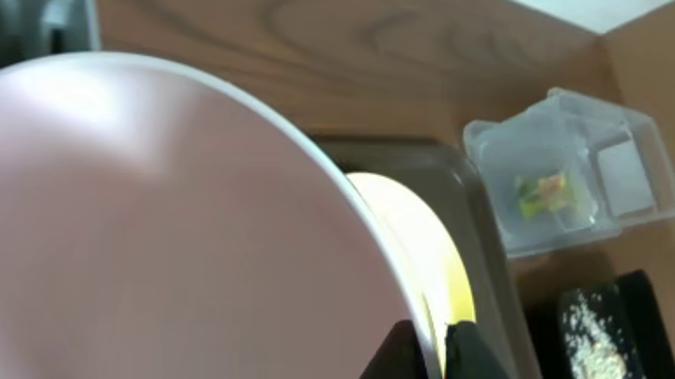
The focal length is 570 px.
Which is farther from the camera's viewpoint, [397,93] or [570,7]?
[570,7]

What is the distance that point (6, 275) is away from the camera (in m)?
0.140

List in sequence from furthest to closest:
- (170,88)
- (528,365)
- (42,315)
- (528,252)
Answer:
(528,252)
(528,365)
(42,315)
(170,88)

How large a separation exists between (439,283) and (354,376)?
1.012 ft

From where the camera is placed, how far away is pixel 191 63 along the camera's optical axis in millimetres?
366

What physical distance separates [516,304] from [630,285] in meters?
0.271

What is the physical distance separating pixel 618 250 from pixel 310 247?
0.723 meters

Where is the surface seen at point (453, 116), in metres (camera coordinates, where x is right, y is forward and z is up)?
(0.116, 0.550, 0.073)

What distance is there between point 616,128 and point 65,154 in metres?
0.686

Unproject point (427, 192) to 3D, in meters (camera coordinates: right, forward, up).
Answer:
(0.078, 0.481, -0.003)

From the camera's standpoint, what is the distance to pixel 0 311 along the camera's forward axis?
142 millimetres

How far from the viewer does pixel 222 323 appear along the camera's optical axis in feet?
0.451

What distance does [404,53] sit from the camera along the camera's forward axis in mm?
527

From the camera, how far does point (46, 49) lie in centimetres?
22.6

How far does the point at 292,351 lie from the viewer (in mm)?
131

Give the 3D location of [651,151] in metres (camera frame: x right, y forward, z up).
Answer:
(0.406, 0.682, 0.048)

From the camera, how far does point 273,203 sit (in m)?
0.129

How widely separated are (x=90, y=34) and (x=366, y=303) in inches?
6.02

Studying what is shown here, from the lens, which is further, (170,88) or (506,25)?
(506,25)

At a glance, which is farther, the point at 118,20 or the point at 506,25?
the point at 506,25

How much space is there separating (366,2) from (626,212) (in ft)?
1.439

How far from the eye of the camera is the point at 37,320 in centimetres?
14.4

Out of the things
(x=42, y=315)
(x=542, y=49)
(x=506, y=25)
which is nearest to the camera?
(x=42, y=315)
